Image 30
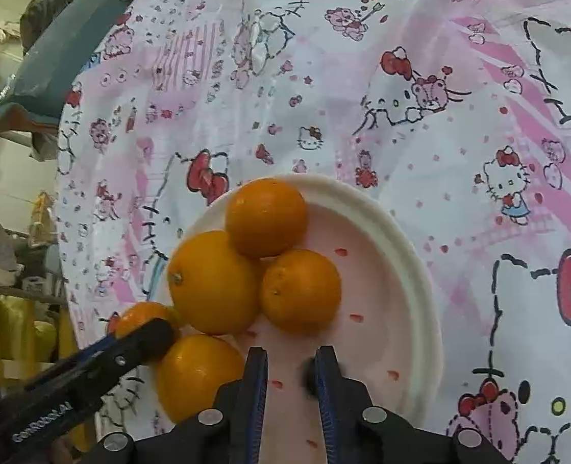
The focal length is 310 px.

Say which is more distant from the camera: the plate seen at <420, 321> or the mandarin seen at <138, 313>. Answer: The mandarin
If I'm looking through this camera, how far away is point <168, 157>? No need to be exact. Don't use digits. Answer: Twenty-eight centimetres
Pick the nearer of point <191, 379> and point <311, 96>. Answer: Point <191, 379>
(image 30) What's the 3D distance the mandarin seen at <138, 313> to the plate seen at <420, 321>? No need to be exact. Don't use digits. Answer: Sixteen centimetres
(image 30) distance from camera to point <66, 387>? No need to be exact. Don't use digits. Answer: Ten centimetres
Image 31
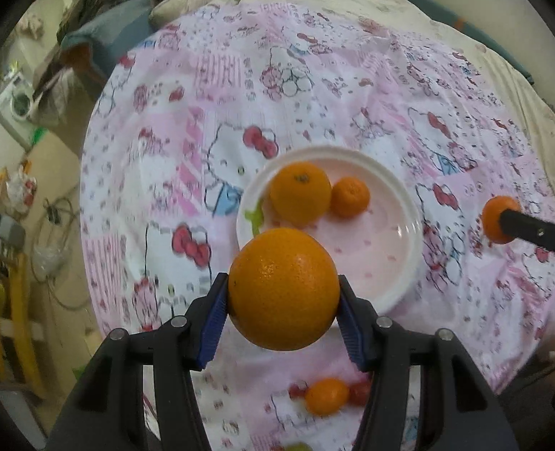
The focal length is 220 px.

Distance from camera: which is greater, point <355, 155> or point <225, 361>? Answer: Point <355, 155>
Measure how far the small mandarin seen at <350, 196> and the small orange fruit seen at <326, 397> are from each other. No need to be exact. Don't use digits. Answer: Twenty centimetres
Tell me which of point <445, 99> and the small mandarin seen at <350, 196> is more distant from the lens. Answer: Point <445, 99>
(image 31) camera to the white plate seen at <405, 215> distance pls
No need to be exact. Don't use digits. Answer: Twenty-two centimetres
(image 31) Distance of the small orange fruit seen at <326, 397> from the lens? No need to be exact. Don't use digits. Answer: Fifteen centimetres
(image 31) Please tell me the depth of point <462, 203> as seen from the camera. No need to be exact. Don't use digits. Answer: Twenty-four centimetres
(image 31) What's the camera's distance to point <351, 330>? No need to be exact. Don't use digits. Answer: Eight centimetres
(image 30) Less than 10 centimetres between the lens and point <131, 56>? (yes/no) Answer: No
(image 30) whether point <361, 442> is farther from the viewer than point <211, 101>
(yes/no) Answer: No
